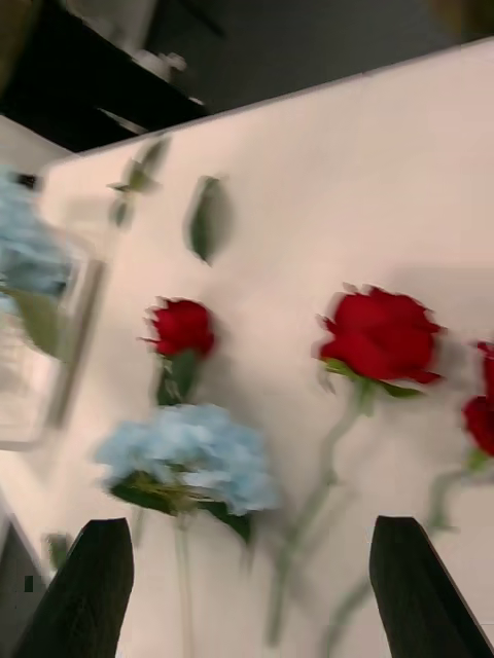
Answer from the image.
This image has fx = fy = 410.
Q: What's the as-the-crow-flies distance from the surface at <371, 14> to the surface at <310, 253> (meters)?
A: 1.33
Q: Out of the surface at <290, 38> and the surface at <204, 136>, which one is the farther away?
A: surface at <290, 38>
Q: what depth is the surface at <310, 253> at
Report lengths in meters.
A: 0.39
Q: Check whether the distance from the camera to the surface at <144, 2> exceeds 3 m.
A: no
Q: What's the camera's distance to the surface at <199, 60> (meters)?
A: 1.95
